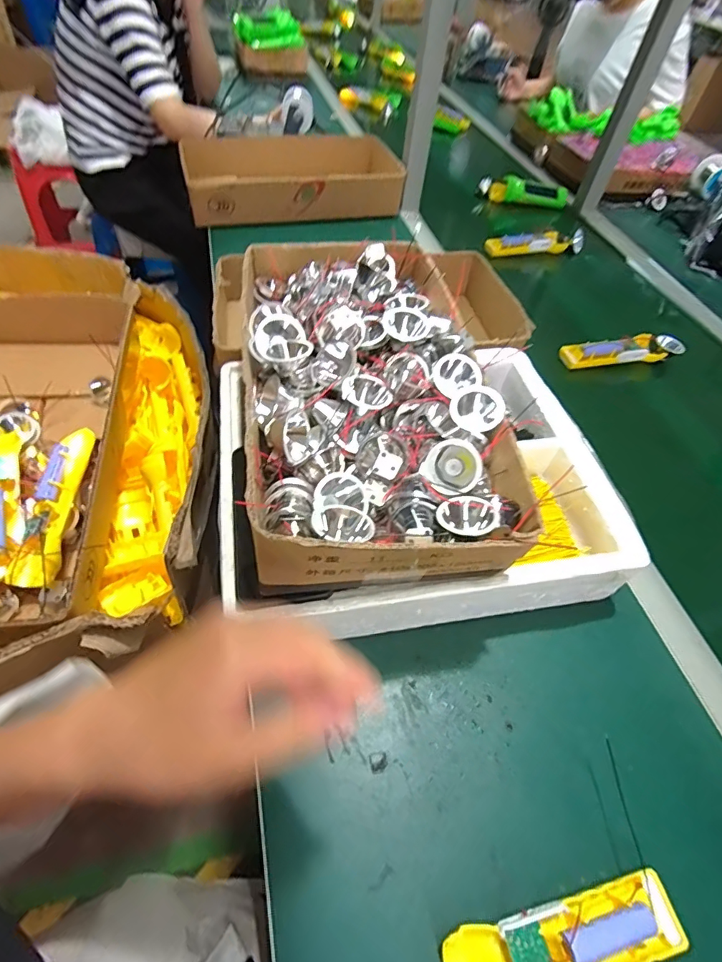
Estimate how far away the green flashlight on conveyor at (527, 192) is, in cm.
109.3
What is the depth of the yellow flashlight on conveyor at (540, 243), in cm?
94.6
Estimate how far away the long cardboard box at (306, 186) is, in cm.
94.0
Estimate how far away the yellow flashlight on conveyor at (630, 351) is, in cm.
74.3
